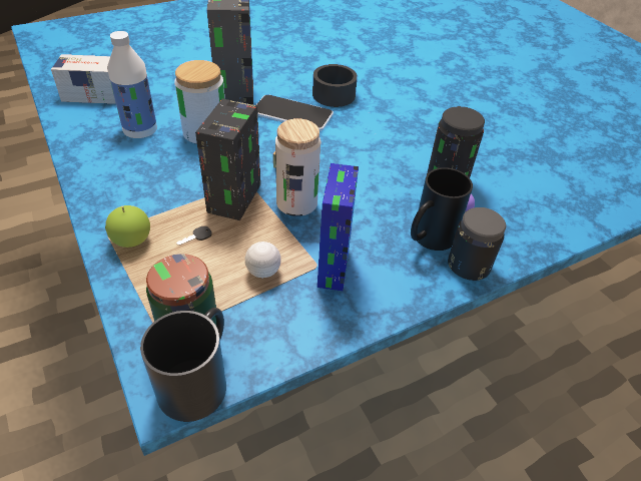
**In terms of distance to the camera, which is greater: the mug located at [181, 353] or the jar located at [297, 166]? Reply in plain English.**
Of the mug located at [181, 353] and the jar located at [297, 166], the more remote from the camera is the jar.

**How far into the scene is the spot at [313, 87], counting from the camera? Reply in plain English.**
From the viewpoint of this photo, the spot at [313, 87] is 115.8 cm away.

**distance camera the spot at [467, 155]
Reply in plain English.**
The distance from the camera to the spot at [467, 155] comes out to 91.2 cm.

**Is the bottle located at [130, 88] more than 200 cm from where the picture was taken?**
No.

**Under 200 cm from the camera, the spot at [126, 134]?**
Yes.

